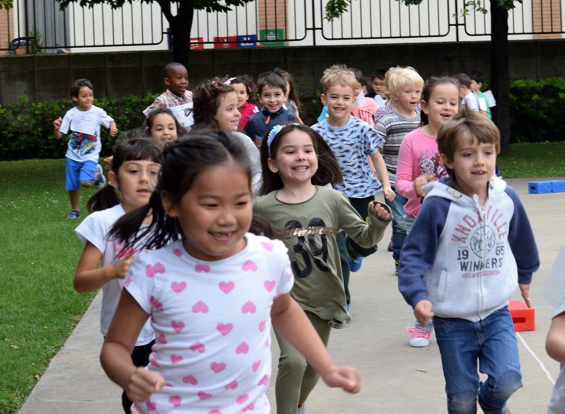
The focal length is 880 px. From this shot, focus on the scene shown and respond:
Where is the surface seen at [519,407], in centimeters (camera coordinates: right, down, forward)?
(117, 99, 435)

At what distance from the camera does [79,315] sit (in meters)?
6.41

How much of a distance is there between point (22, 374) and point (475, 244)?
2.75 m

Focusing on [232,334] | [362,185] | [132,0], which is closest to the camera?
[232,334]

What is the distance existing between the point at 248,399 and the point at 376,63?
1644cm

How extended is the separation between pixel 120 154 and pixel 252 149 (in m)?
0.61

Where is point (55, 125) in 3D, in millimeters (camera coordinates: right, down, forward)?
(-2830, -1013, 10984)

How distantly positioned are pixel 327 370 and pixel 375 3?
19.1 meters

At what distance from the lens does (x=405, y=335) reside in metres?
5.71

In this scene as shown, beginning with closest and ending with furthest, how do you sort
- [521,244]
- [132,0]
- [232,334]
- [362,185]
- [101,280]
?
[232,334] → [101,280] → [521,244] → [362,185] → [132,0]

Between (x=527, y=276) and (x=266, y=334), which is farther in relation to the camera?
(x=527, y=276)

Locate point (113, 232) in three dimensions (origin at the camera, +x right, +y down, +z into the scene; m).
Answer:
(-0.55, 0.08, 2.89)

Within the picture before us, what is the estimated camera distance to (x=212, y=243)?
8.07ft

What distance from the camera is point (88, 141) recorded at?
1142 centimetres

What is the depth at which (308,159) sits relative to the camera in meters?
4.18

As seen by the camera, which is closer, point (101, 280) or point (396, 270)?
point (101, 280)

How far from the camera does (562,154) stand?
16406 millimetres

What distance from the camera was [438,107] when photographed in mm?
5602

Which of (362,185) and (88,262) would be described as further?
(362,185)

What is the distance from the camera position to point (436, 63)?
18672mm

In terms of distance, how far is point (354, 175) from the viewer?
6.50m

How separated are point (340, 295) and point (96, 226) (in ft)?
3.93

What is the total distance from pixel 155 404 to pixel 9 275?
5.32 metres
